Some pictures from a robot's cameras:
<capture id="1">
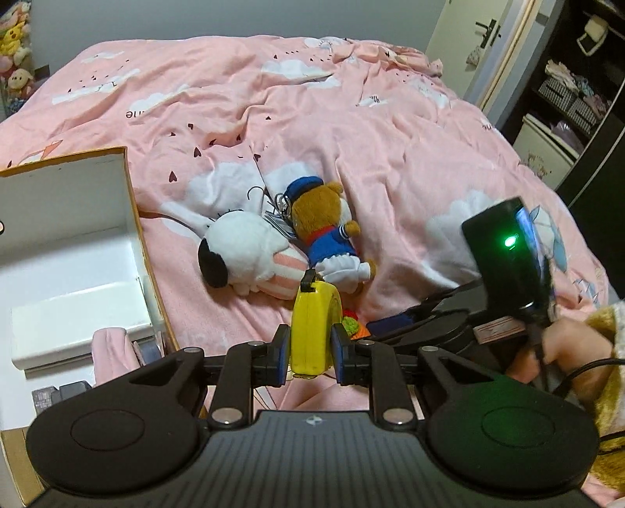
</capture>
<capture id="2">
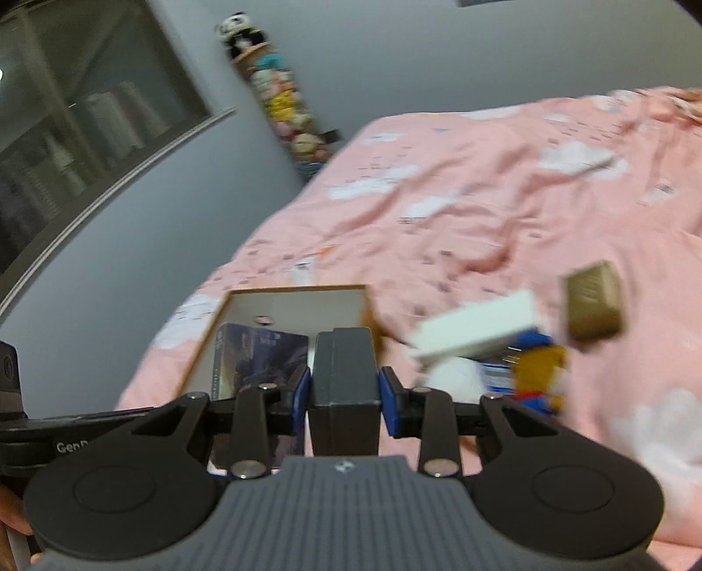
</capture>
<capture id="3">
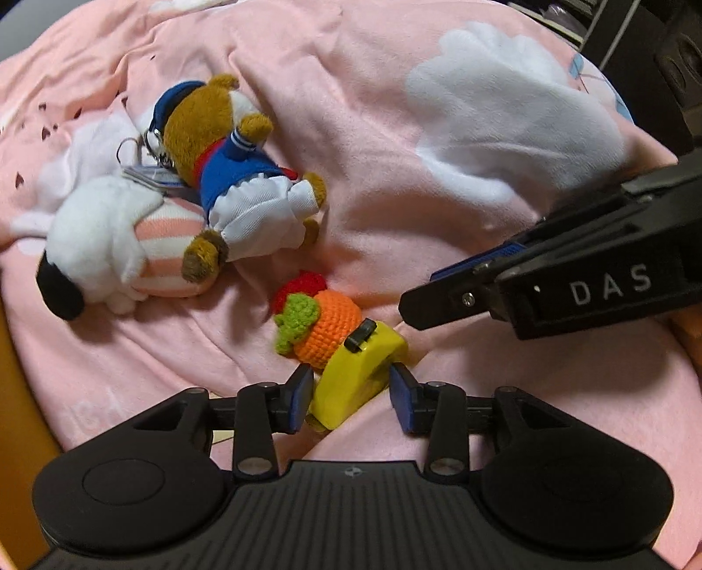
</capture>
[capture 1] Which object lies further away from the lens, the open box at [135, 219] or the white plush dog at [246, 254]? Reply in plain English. Probably the white plush dog.
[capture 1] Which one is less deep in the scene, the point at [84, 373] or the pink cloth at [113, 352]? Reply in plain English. That would be the pink cloth at [113, 352].
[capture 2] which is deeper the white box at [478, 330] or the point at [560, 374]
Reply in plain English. It's the white box at [478, 330].
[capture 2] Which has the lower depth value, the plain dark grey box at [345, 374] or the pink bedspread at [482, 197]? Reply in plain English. It looks like the plain dark grey box is nearer.
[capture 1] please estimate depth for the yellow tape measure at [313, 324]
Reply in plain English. It's about 14.9 cm away.
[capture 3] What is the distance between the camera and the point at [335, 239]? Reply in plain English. 17.2 cm from the camera.
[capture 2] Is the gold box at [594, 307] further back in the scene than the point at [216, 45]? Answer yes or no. no
